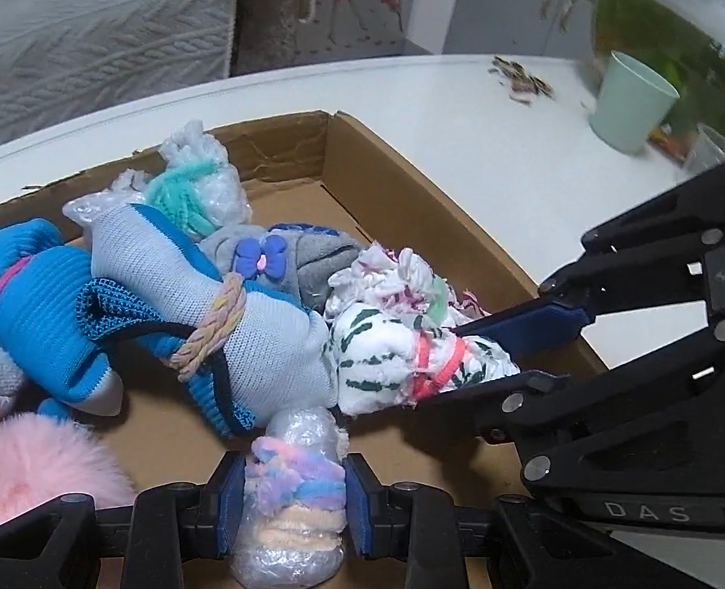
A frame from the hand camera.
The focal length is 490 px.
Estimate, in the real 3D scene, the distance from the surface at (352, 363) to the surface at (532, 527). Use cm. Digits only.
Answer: 7.9
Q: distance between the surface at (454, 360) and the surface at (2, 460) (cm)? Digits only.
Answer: 13.3
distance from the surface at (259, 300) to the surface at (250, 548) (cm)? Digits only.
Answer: 7.1
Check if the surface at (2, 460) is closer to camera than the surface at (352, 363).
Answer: yes
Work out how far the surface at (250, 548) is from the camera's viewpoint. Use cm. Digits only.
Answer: 12.3
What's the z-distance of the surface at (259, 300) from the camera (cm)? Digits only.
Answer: 14.1
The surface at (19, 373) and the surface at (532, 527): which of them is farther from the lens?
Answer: surface at (19, 373)
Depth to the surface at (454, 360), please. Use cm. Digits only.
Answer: 15.3
